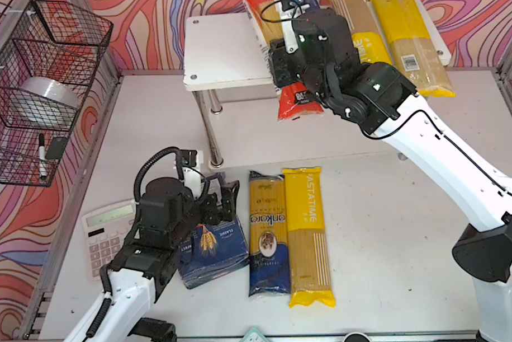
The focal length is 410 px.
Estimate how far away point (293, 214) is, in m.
0.923
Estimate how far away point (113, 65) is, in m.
1.225
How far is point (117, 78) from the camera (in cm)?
124.8
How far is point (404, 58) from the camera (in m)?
0.738
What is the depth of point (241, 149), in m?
0.978
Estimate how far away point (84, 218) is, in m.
0.890
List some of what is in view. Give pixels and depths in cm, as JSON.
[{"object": "dark blue pasta box", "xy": [213, 249], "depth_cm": 82.0}, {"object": "blue yellow Ankara spaghetti pack", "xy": [270, 263], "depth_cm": 84.6}, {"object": "silver tape roll", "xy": [65, 93], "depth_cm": 74.7}, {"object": "white calculator", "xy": [105, 228], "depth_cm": 89.1}]
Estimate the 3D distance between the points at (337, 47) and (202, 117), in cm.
39.4
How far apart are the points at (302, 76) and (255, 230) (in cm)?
44.1
